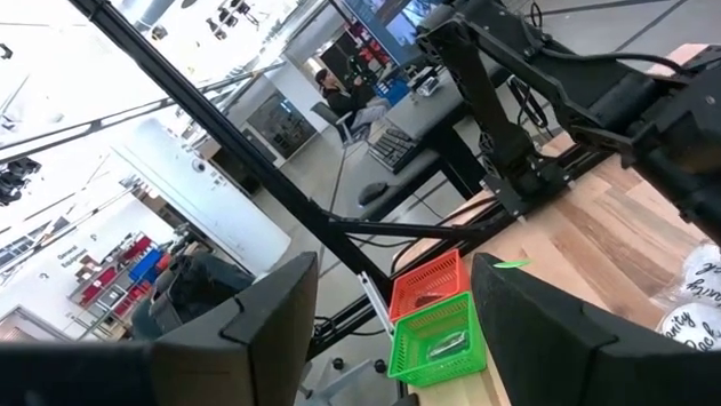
[request] distance from camera to the spot at pixel (65,39)?
[reply] 326 cm
[request] Looking at this photo, what's the depth of the spot at pixel (210,219)?
[reply] 433 cm
[request] What depth would a depth sensor at the camera report for the spot at pixel (264,23)?
[reply] 464 cm
[request] For this photo, is the spot at pixel (82,39) or the spot at pixel (219,29) closer to the camera?
[reply] the spot at pixel (82,39)
[request] distance from the spot at pixel (219,29) to the spot at pixel (210,219)?
[reply] 231 cm
[request] How far from the camera would you say the spot at pixel (242,212) is?
[reply] 454 cm
